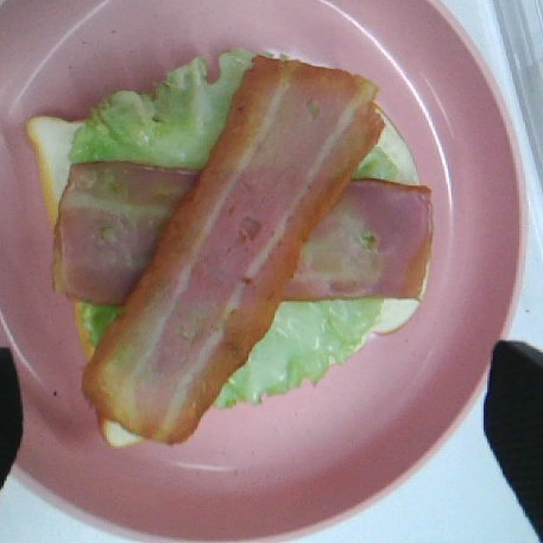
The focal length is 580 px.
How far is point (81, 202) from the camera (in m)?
0.174
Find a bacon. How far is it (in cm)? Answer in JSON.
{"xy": [304, 121], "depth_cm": 18.6}
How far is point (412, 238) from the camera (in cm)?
20.7
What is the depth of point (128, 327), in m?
0.175
